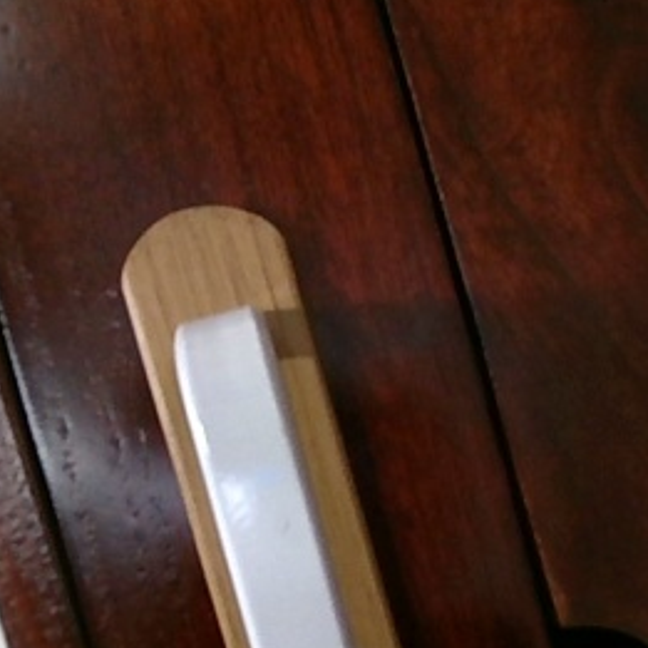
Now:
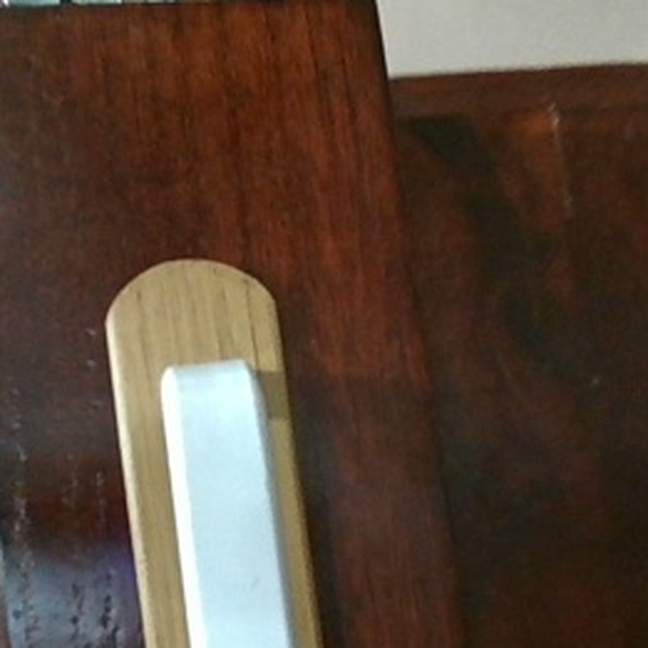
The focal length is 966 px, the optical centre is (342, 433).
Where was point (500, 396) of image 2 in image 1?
[633, 224]
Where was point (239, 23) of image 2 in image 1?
moved
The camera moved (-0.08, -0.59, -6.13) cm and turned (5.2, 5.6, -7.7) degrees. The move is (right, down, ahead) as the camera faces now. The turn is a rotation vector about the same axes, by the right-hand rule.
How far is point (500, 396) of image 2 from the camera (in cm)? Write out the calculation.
Same point in image 1: (633, 224)
Lens distortion: small
With the camera's turn undone = (633, 224) rotated by (-5.2, -5.6, 7.7) degrees = (548, 351)
Shift in x = 548 - 500 = 48 px
Pixels from centre = 548 - 342 = 206 px
Depth = (focal length * move right - pixels from centre * move ahead) / shift = (966 * (-0.08) - 206 * (-6.13)) / 48 = (-77.28 - (-1262.78)) / 48 = 1185.5 / 48 = 24.7 cm
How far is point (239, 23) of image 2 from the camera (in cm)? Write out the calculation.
Same point in image 1: it moved, so can't triangulate
Estimated depth ≈ 18.5 cm
